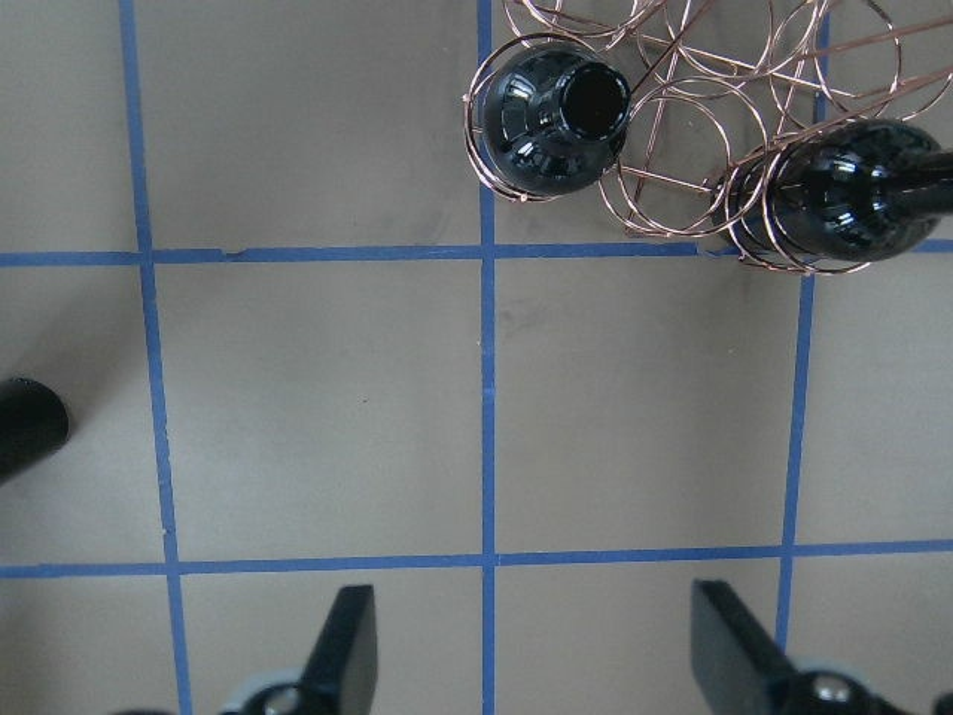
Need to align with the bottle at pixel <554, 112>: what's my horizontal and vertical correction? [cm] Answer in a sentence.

Shift it 1.5 centimeters right and 13.5 centimeters up.

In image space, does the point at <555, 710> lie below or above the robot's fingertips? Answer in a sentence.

The point at <555, 710> appears below the robot's fingertips in the photo.

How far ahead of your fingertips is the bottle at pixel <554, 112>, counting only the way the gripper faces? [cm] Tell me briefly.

10.4 centimeters along the approach axis.

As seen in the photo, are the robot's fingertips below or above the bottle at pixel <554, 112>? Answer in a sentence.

The robot's fingertips appear below the bottle at pixel <554, 112> in the photo.

